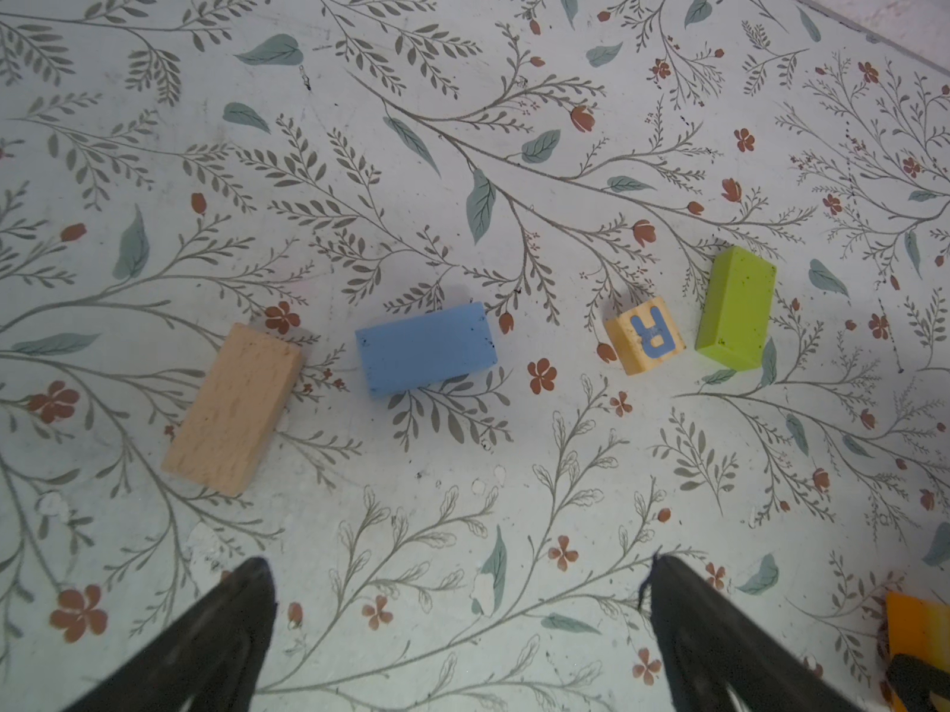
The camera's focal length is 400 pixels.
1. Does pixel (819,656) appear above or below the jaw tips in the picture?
below
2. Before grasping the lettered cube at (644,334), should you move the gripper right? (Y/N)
Y
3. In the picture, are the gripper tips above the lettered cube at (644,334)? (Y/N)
N
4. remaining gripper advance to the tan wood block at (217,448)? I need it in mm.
~64 millimeters
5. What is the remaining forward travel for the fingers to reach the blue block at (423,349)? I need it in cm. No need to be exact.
~10 centimeters
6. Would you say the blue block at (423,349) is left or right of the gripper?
left
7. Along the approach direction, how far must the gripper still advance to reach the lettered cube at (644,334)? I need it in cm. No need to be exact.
~13 centimeters
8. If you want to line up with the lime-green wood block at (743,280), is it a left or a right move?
right
